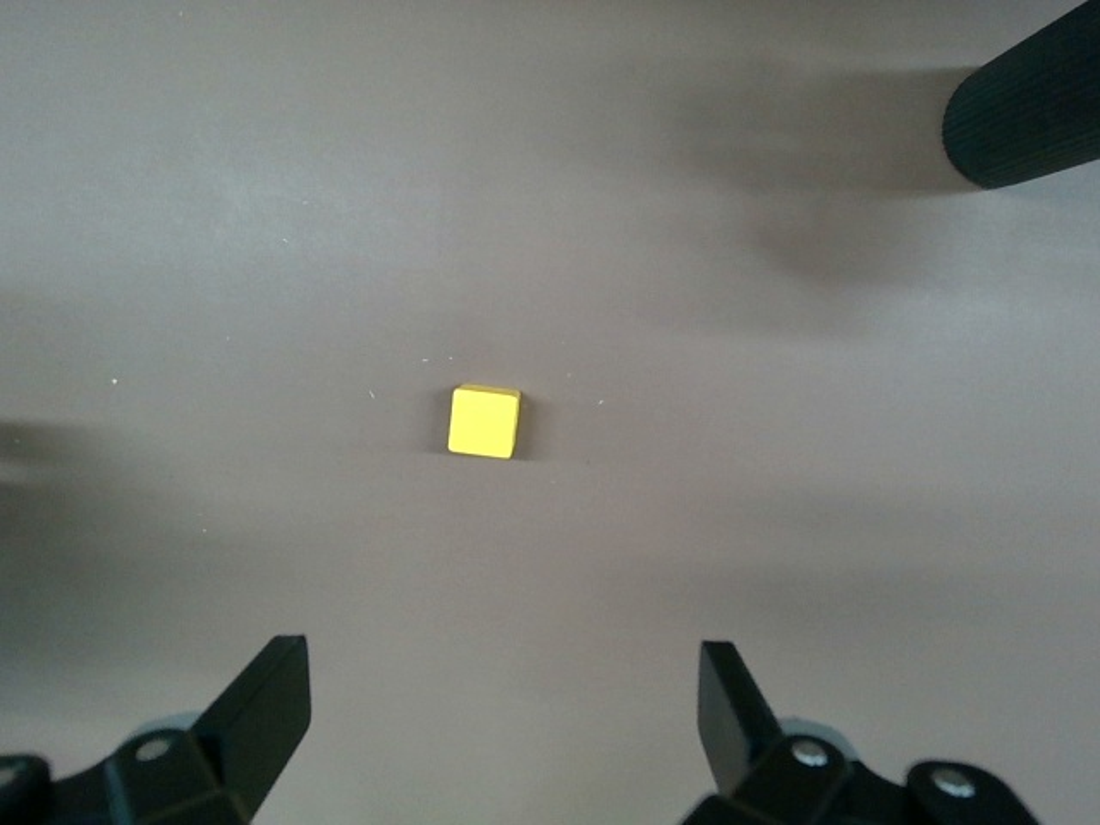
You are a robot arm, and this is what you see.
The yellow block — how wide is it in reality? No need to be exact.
Something like 52 mm.
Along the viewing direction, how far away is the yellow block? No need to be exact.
The yellow block sits about 513 mm away.
